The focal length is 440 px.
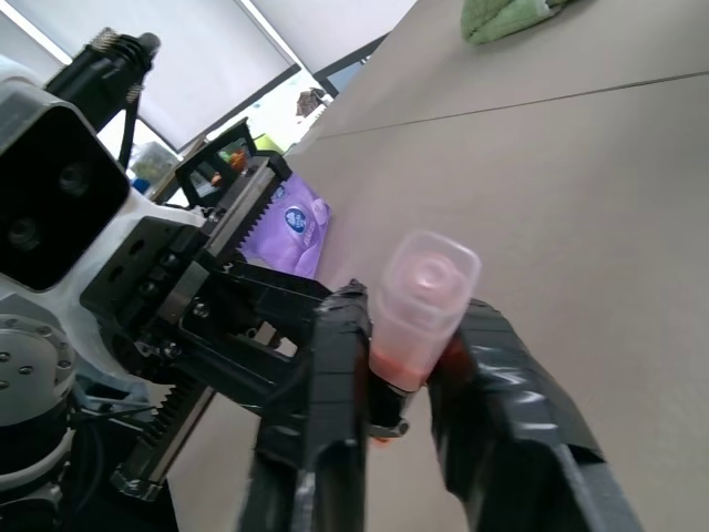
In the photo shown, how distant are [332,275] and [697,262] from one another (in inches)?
9.30

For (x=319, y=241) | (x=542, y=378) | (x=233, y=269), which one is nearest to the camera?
(x=542, y=378)

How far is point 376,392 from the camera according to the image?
86 mm

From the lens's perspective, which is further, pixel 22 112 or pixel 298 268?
pixel 298 268

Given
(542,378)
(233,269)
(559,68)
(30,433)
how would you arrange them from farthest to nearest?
(559,68), (30,433), (233,269), (542,378)

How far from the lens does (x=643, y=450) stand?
0.141 metres

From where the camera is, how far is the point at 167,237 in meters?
0.139

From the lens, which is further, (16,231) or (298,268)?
(298,268)

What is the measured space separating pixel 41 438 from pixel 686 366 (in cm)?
29.9

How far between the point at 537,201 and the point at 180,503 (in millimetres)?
299

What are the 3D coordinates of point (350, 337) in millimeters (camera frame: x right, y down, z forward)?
(0, 12, 75)

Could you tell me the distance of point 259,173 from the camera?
0.528 feet

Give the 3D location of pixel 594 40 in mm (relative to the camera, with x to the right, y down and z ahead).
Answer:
(169, -155, 296)

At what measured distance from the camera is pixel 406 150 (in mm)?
399

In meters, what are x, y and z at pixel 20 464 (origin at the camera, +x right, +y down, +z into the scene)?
(-0.174, 0.105, 0.227)

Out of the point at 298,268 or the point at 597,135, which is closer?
the point at 597,135

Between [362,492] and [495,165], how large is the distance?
264 mm

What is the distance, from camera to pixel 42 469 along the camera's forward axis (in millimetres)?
240

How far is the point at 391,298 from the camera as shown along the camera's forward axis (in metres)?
0.073

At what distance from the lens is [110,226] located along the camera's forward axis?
133 millimetres

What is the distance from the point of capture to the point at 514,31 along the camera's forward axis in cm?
39.0

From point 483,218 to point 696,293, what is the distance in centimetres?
12.2

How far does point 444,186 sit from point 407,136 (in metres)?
0.120
